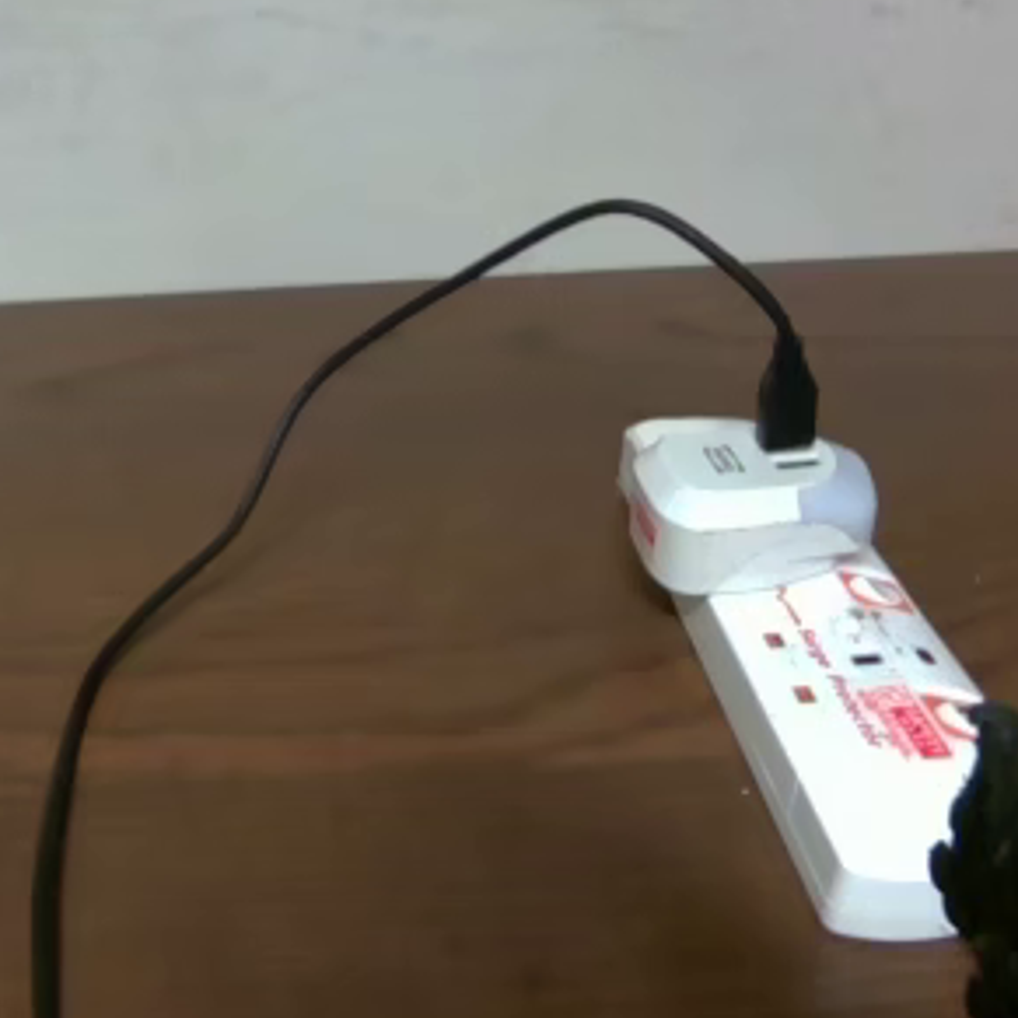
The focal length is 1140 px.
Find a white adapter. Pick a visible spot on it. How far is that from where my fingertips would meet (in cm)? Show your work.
Where the fingertips would meet: pixel (353, 872), depth ≈ 9.5 cm
White adapter: pixel (837, 676), depth ≈ 31.1 cm
Forward = object depth - fingertip depth = 31.1 - 9.5 = 21.6 cm
Right of the fingertips ≈ 13.2 cm
Down from the fingertips ≈ 2.6 cm
Distance = √(forward² + right² + down²) = √(21.6² + 13.2² + 2.6²) = 25.4 cm
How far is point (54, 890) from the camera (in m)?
0.293
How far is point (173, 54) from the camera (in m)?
0.562
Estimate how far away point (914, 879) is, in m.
0.260
